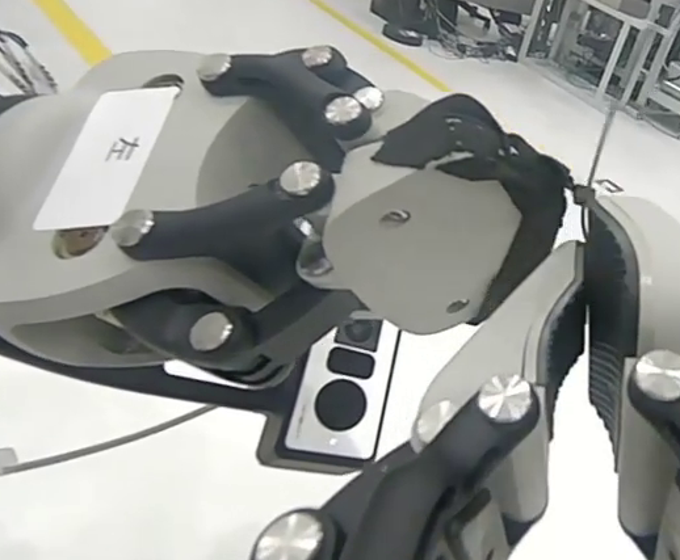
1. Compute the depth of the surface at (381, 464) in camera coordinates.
Approx. 8.5cm.
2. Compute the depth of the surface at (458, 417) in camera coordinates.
Approx. 8.4cm.
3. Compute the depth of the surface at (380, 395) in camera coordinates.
Approx. 23.8cm.
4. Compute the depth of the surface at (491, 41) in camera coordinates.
Approx. 381.2cm.
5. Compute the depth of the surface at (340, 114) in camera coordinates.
Approx. 13.4cm.
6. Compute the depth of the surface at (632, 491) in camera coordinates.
Approx. 8.3cm.
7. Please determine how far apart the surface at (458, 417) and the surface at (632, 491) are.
Approx. 3.0cm.
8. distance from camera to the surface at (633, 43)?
Approx. 367.4cm.
